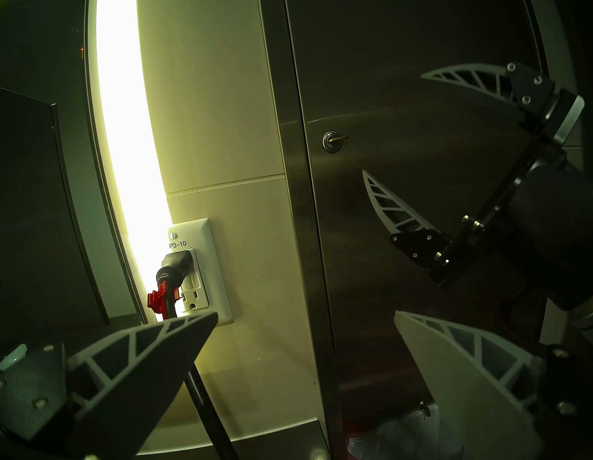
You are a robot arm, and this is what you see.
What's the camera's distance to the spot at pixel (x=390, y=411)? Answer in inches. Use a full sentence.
The scene depth at the spot at pixel (x=390, y=411) is 18.0 inches.
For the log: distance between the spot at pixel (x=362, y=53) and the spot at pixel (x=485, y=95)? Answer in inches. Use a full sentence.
The straight-line distance between the spot at pixel (x=362, y=53) and the spot at pixel (x=485, y=95) is 6.3 inches.
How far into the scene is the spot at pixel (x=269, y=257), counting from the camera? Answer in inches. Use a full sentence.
The range from the camera to the spot at pixel (x=269, y=257) is 11.5 inches.
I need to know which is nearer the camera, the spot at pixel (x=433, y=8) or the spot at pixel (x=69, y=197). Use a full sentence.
Of the spot at pixel (x=433, y=8) and the spot at pixel (x=69, y=197), nearest the camera position is the spot at pixel (x=69, y=197).
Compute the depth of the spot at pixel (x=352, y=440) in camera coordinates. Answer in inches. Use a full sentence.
The scene depth at the spot at pixel (x=352, y=440) is 17.9 inches.
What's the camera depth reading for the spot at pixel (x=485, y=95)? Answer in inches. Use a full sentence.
Seen from the camera, the spot at pixel (x=485, y=95) lies at a depth of 6.1 inches.
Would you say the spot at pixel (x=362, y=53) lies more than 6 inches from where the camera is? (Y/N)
Y
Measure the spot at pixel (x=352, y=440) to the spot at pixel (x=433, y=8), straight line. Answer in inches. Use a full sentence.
Between the spot at pixel (x=352, y=440) and the spot at pixel (x=433, y=8), the distance is 27.4 inches.
